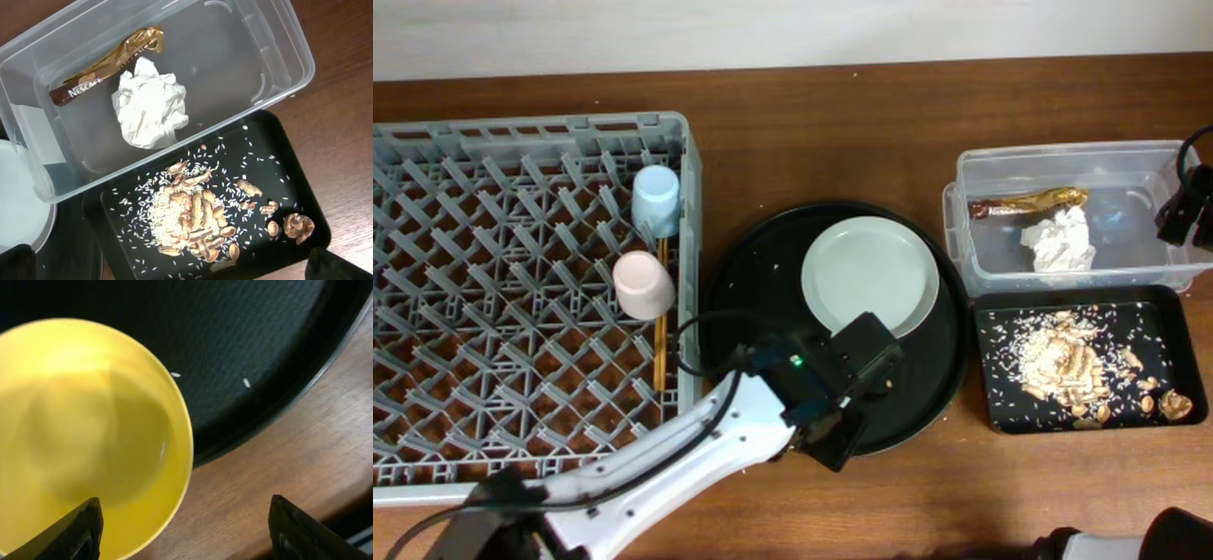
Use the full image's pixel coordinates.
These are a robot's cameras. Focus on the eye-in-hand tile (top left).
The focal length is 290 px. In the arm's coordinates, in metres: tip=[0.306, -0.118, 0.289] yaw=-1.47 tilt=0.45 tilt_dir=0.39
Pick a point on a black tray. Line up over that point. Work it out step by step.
Black tray: pixel (285, 176)
Going straight down, the gripper lands at: (199, 182)
Offset right in the picture ≈ 0.112 m
Offset up in the picture ≈ 0.011 m
Picture right, in the arm's axes = (cos(yaw), sin(yaw)) = (cos(-1.47), sin(-1.47)) = (0.101, -0.995)
Picture up, in the arm's axes = (-sin(yaw), cos(yaw)) = (0.995, 0.101)
Move = offset right · picture right + offset up · picture up = 0.112 · (0.101, -0.995) + 0.011 · (0.995, 0.101) = (0.022, -0.110) m
Target = tip + move = (0.306, -0.118) + (0.022, -0.110) = (0.328, -0.228) m
Length of the move = √(0.022² + (-0.110)²) = 0.112 m
Already lined up (within 0.02 m)? 0.112 ≥ 0.02, so no
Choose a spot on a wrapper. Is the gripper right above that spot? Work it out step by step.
Wrapper: pixel (102, 63)
Going straight down, the gripper lands at: (199, 182)
Offset right in the picture ≈ -0.130 m
Offset up in the picture ≈ 0.161 m
Picture right, in the arm's axes = (cos(yaw), sin(yaw)) = (cos(-1.47), sin(-1.47)) = (0.101, -0.995)
Picture up, in the arm's axes = (-sin(yaw), cos(yaw)) = (0.995, 0.101)
Move = offset right · picture right + offset up · picture up = -0.130 · (0.101, -0.995) + 0.161 · (0.995, 0.101) = (0.147, 0.146) m
Target = tip + move = (0.306, -0.118) + (0.147, 0.146) = (0.453, 0.028) m
Length of the move = √(0.147² + 0.146²) = 0.207 m
Lined up (within 0.02 m)? 0.207 ≥ 0.02, so no
